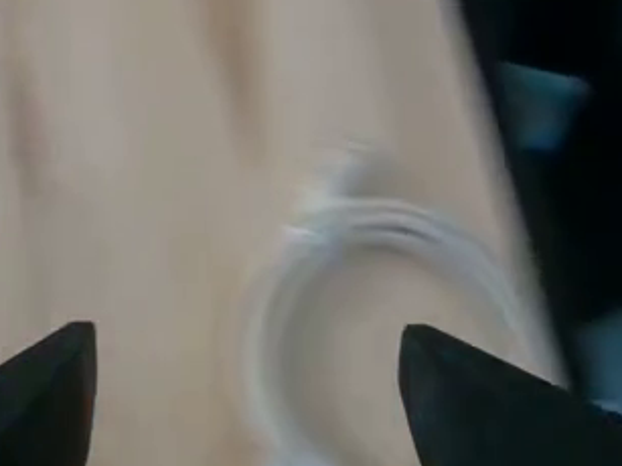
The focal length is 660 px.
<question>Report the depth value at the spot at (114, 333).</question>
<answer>Close to 26.1 cm.</answer>
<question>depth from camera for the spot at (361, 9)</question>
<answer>I'd say 35.2 cm.</answer>
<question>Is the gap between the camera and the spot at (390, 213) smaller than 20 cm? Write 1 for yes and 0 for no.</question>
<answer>0</answer>
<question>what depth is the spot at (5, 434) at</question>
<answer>Estimated at 6.2 cm.</answer>
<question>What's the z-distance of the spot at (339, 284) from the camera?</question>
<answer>It's 30.5 cm away.</answer>
